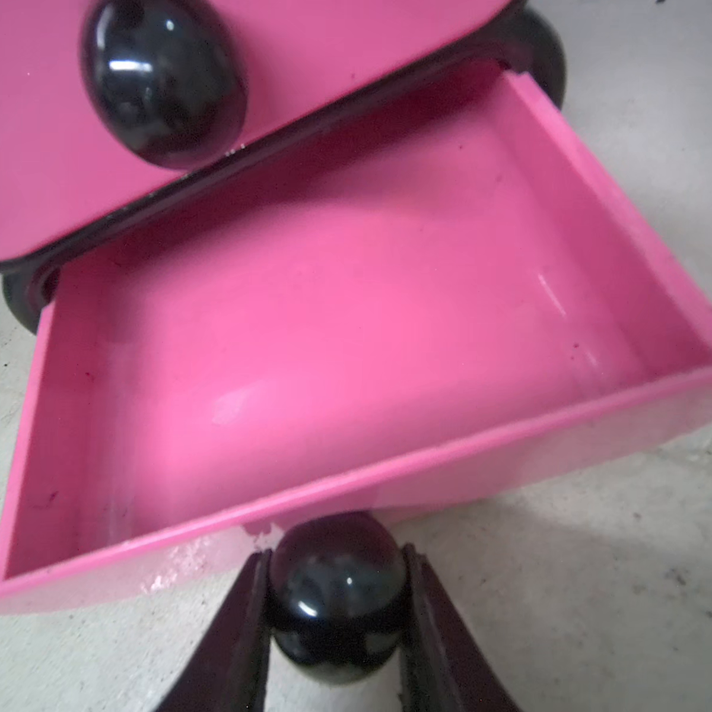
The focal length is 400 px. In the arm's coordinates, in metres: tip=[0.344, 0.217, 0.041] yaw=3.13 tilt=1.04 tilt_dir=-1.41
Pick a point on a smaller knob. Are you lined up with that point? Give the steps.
Smaller knob: pixel (164, 78)
Going straight down, the gripper lands at: (340, 581)
Error right in the picture ≈ -0.012 m
Error up in the picture ≈ 0.071 m
Picture right, in the arm's axes = (cos(yaw), sin(yaw)) = (cos(3.13), sin(3.13)) = (-1.000, 0.012)
Picture up, in the arm's axes = (-sin(yaw), cos(yaw)) = (-0.012, -1.000)
Move = error right * picture right + error up * picture up = -0.012 * (-1.000, 0.012) + 0.071 * (-0.012, -1.000) = (0.011, -0.071) m
Target = tip + move = (0.344, 0.217) + (0.011, -0.071) = (0.355, 0.146) m
Length of the move = sqrt(0.011^2 + (-0.071)^2) = 0.072 m
Lined up (within 0.02 m)? 0.072 >= 0.02, so no
